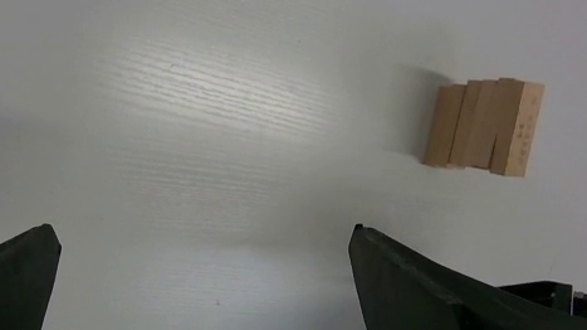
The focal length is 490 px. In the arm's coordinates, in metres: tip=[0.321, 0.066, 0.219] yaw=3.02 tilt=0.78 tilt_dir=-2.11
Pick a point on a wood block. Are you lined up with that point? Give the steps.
Wood block: at (449, 96)
Going straight down, the gripper lands at: (98, 155)
Offset right in the picture ≈ 0.311 m
Offset up in the picture ≈ 0.037 m
Picture right, in the arm's axes = (cos(yaw), sin(yaw)) = (cos(3.02), sin(3.02)) = (-0.993, 0.121)
Picture up, in the arm's axes = (-sin(yaw), cos(yaw)) = (-0.121, -0.993)
Move = offset right × picture right + offset up × picture up = 0.311 × (-0.993, 0.121) + 0.037 × (-0.121, -0.993) = (-0.313, 0.001) m
New position = tip + move = (0.321, 0.066) + (-0.313, 0.001) = (0.008, 0.067) m
Length of the move = √((-0.313)² + 0.001²) = 0.313 m
Lined up (within 0.02 m)? 0.313 ≥ 0.02, so no
